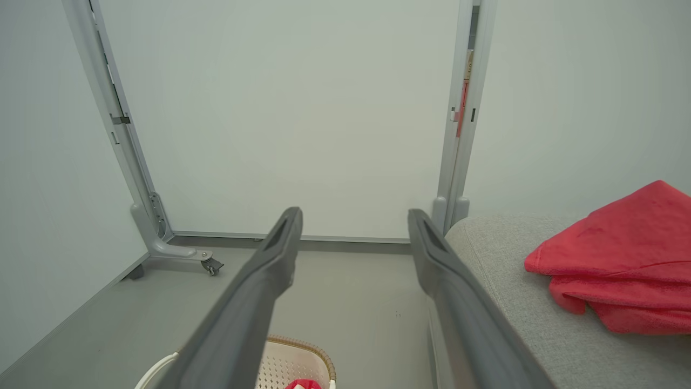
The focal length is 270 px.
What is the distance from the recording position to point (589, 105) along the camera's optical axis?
660 mm

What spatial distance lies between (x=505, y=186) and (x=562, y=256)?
53.3cm

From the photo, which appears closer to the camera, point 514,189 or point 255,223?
point 514,189

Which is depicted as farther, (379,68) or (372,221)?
(372,221)

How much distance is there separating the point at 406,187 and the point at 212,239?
74.4 centimetres

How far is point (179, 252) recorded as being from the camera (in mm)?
841

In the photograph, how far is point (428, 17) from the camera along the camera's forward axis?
2.071ft

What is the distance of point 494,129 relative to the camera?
0.713 m

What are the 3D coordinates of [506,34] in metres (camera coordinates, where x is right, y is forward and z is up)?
(0.391, 0.625, 0.384)

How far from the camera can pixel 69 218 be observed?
0.612 meters

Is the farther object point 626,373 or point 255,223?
point 255,223

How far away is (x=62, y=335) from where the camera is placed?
66.2cm

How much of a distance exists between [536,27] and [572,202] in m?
0.499

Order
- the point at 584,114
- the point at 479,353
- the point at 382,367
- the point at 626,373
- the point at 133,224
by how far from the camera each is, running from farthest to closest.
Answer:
the point at 133,224
the point at 584,114
the point at 382,367
the point at 626,373
the point at 479,353

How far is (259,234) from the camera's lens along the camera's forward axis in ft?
3.053

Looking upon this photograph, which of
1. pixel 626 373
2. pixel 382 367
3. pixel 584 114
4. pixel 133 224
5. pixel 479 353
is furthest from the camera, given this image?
pixel 133 224

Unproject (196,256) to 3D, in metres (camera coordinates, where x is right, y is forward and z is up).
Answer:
(-0.472, 0.839, -0.200)

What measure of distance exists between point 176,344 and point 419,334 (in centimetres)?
59.7

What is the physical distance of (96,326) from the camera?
2.264 feet

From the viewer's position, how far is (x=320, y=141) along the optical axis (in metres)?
0.779

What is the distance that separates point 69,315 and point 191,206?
42.0 cm

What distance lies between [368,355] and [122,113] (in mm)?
975

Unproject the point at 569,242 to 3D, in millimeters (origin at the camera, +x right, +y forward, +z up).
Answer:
(270, 309, -59)
